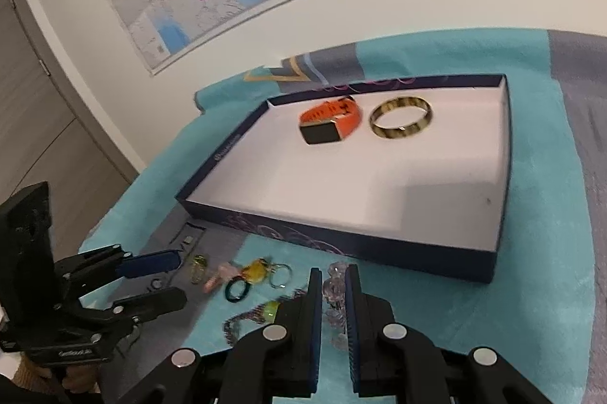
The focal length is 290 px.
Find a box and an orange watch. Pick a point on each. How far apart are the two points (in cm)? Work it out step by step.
Box: at (348, 244), depth ≈ 17.3 cm
Orange watch: at (330, 120), depth ≈ 27.1 cm
Difference in the image plane ≈ 10.4 cm
Depth difference = 27.1 − 17.3 = 9.8 cm
Total distance = √(difference in the image plane² + depth difference²) = √(10.4² + 9.8²) = 14.3 cm
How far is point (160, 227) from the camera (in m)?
0.32
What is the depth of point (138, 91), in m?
0.77
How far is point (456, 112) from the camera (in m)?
0.25
